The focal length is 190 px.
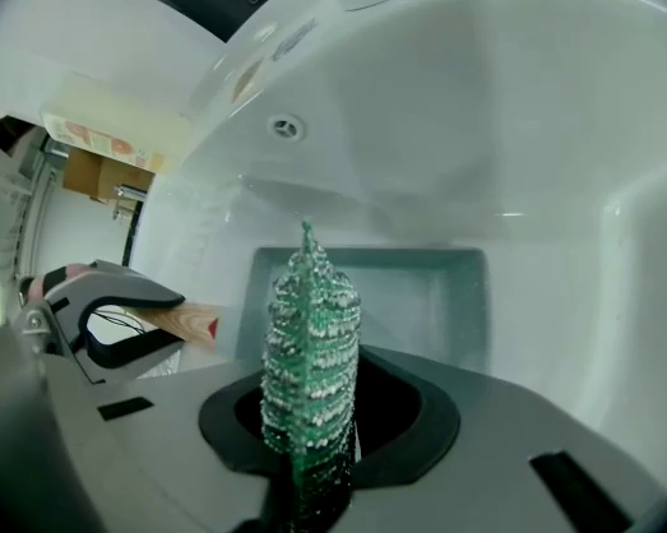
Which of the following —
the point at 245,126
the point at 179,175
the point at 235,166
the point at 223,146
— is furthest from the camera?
the point at 179,175

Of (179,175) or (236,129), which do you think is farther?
(179,175)

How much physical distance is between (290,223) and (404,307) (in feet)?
0.505

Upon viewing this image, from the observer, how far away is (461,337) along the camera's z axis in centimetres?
13.5

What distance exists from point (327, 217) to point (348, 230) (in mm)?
29

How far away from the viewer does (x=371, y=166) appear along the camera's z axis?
0.455 feet

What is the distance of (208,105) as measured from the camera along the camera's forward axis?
153 mm

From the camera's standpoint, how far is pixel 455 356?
0.135 metres

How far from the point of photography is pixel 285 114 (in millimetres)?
101

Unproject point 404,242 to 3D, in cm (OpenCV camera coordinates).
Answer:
(6.9, -2.2, 17.8)

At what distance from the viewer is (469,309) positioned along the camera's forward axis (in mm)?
133

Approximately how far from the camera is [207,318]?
0.153 m

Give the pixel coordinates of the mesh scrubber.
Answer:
(309,339)

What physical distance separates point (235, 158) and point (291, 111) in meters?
0.092

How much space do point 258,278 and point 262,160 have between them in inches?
4.37

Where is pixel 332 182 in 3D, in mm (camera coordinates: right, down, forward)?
(-1, -81, 176)

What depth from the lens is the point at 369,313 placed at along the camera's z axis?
171mm

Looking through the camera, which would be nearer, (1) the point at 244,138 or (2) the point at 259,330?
(1) the point at 244,138
